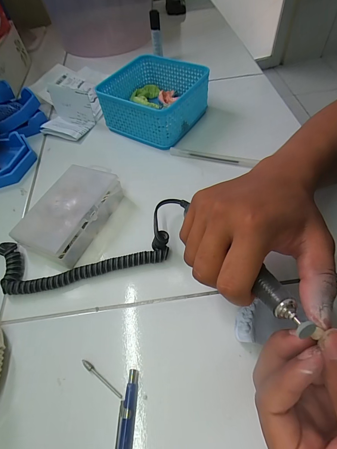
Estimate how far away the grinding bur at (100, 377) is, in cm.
21.4
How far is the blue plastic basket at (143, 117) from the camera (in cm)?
39.4
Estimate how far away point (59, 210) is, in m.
0.278
